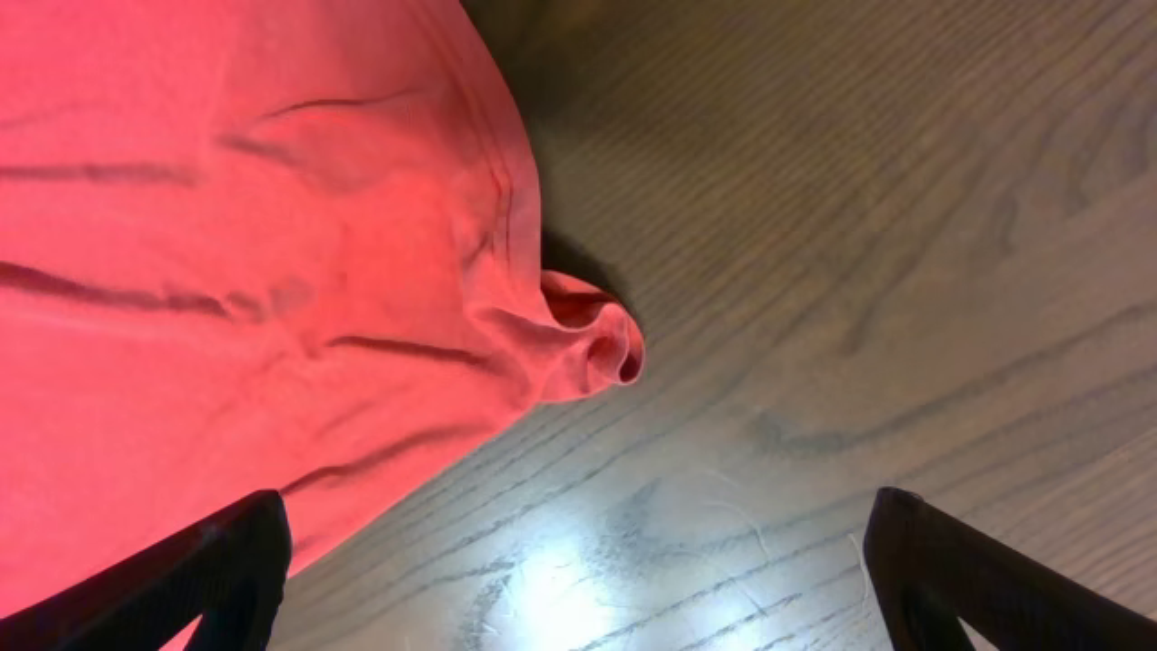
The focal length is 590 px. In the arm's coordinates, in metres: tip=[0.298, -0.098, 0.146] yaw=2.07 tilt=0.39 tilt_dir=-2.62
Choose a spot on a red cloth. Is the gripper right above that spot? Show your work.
Red cloth: at (291, 322)
Going straight down, the gripper lands at: (579, 392)
Offset right in the picture ≈ -0.123 m
Offset up in the picture ≈ 0.029 m
Picture right, in the arm's axes = (cos(yaw), sin(yaw)) = (cos(2.07), sin(2.07)) = (-0.479, 0.878)
Picture up, in the arm's axes = (-sin(yaw), cos(yaw)) = (-0.878, -0.479)
Move = offset right · picture right + offset up · picture up = -0.123 · (-0.479, 0.878) + 0.029 · (-0.878, -0.479) = (0.033, -0.122) m
New position = tip + move = (0.298, -0.098) + (0.033, -0.122) = (0.331, -0.220) m
Distance to move = √(0.033² + (-0.122)²) = 0.126 m
Lined up (within 0.02 m)? 0.126 ≥ 0.02, so no
